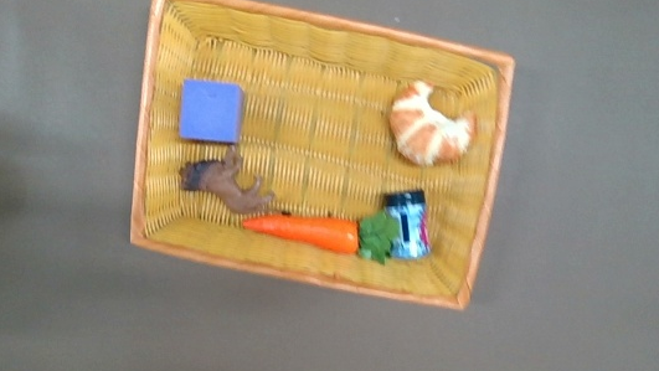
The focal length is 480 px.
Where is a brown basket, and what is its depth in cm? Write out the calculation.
Position in the image: (320, 77)
Edge pixels: (141, 114), (495, 184)
Apparent size = sqrt((495 - 141)^2 + (184 - 114)^2) = 361 px
Real size ≈ 39.2 cm
Distance = focal length * real size / apparent size = 480 * 39.2 / 361 = 52.1 cm
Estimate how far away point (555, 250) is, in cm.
60.6
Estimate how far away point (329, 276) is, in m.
0.55
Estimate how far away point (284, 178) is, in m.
0.59
